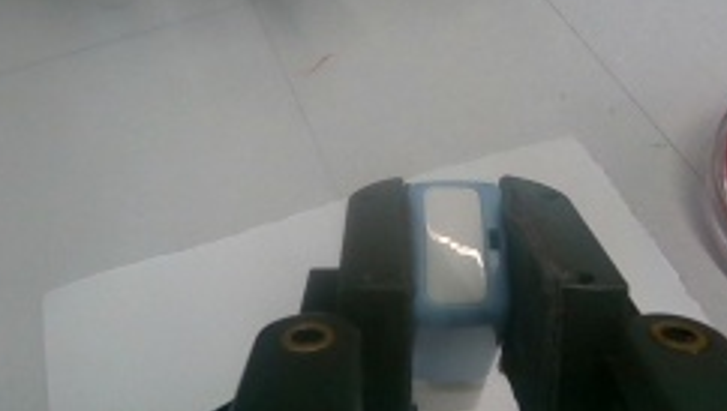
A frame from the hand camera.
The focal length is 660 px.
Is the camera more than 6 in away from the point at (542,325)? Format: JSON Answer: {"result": false}
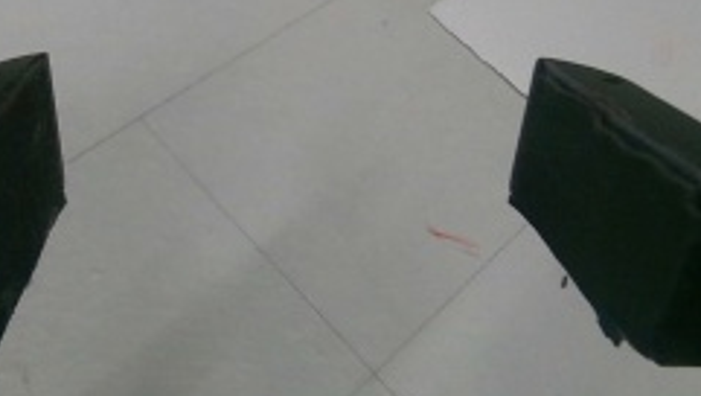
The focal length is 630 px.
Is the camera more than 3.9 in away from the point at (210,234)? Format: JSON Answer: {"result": true}
